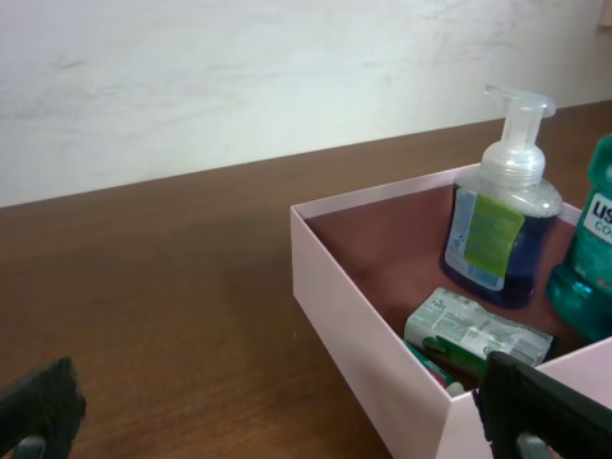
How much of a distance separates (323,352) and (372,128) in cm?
46.9

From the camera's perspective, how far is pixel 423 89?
698 millimetres

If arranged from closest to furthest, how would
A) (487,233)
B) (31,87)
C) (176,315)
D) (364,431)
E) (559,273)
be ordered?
(364,431), (559,273), (487,233), (176,315), (31,87)

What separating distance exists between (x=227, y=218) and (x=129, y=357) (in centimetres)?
22.1

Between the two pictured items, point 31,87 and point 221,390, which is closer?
point 221,390

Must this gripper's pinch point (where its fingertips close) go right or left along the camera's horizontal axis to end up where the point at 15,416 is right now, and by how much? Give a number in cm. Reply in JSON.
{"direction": "left", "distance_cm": 4.5}

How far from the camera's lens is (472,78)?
2.370ft

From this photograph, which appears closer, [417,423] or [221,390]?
[417,423]

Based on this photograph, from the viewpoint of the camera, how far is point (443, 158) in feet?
2.093

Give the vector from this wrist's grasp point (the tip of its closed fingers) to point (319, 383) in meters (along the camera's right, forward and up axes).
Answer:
(0.016, 0.205, -0.077)

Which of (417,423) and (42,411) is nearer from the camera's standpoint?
(42,411)

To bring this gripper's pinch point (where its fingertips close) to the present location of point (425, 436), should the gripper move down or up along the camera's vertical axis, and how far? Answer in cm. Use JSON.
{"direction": "down", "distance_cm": 6.9}

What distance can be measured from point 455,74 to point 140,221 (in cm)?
55.8

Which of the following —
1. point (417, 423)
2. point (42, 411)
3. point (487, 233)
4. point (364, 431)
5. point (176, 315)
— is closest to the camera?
point (42, 411)

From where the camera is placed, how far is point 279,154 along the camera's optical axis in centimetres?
65.9

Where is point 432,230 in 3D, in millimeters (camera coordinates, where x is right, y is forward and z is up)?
(119, 399, -1)

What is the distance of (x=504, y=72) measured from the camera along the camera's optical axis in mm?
740

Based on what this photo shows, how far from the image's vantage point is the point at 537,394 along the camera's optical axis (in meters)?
0.077

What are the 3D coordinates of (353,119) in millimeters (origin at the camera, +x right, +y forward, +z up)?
(77, 677, 179)

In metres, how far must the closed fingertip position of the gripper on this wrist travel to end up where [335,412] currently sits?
0.207

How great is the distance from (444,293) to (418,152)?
386mm

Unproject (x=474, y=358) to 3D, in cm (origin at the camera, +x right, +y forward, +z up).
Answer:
(11.1, 27.8, -8.5)

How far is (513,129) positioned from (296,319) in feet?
0.731

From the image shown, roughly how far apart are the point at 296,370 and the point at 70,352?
0.186 meters

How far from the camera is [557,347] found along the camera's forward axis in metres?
0.317

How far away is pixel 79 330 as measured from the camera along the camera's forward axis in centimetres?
34.6

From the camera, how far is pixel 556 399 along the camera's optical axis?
72 mm
